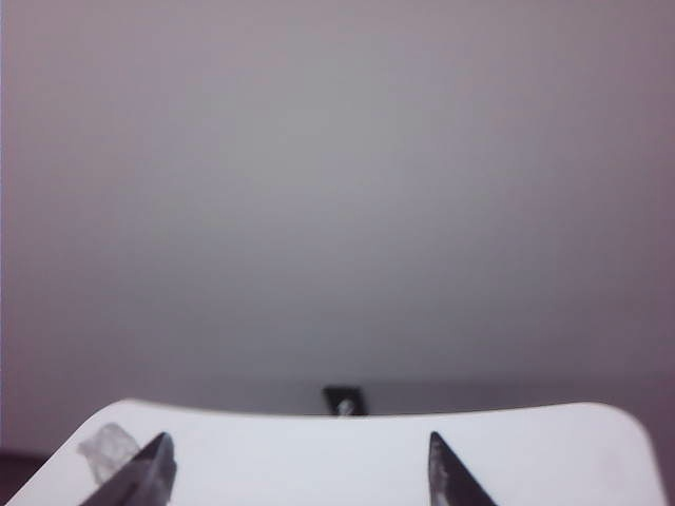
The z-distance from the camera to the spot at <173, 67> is 75.2 centimetres.
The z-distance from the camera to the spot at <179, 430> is 64.3 centimetres.
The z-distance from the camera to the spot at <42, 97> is 84.1 centimetres.
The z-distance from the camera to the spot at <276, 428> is 59.3 centimetres.
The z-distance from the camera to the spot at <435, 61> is 65.2 centimetres.
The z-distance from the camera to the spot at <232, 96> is 75.1 centimetres.
